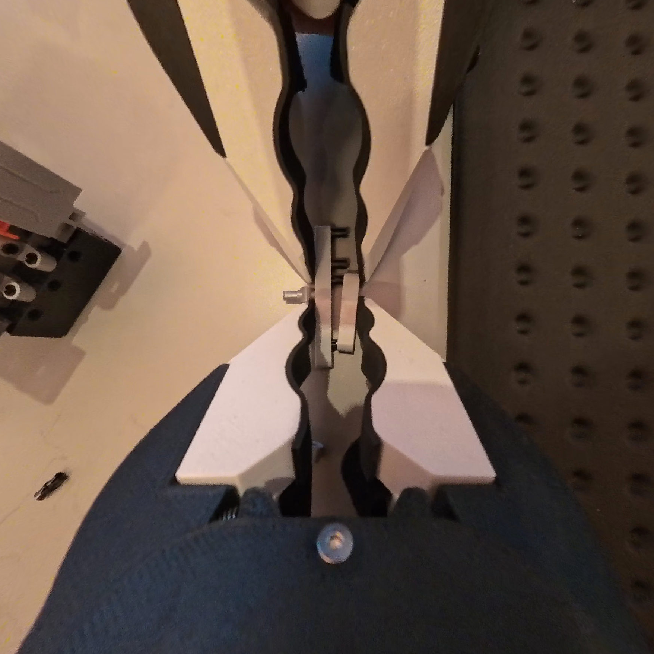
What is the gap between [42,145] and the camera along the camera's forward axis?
17.3 cm

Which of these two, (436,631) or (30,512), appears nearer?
(436,631)

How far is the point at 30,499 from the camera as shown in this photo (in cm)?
15.8

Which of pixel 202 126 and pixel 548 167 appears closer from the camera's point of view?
pixel 202 126

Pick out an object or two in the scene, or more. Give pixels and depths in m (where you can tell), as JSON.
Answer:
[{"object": "pale table", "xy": [96, 93], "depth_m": 0.173}, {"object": "dark studded baseplate", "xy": [580, 247], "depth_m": 0.128}, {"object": "short grey axle pin", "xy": [295, 296]}, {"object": "loose black pin", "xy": [51, 485], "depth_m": 0.154}]

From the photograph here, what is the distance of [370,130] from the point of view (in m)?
0.096

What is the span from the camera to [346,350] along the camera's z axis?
149 mm

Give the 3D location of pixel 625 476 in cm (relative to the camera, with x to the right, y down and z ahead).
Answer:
(12.4, 6.2, 11.9)

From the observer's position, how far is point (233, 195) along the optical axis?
163mm

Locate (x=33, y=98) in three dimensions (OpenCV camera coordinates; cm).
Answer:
(-16.2, -12.7, 17.6)

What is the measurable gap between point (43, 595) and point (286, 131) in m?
0.248

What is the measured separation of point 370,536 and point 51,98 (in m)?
0.259

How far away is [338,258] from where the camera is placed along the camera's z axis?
0.155 metres

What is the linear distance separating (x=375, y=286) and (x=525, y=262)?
0.220 ft

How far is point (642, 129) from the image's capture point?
0.428 feet

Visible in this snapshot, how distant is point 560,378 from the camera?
0.124 meters

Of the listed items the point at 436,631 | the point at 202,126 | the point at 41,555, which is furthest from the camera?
the point at 41,555

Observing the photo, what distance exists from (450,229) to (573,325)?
0.070 metres
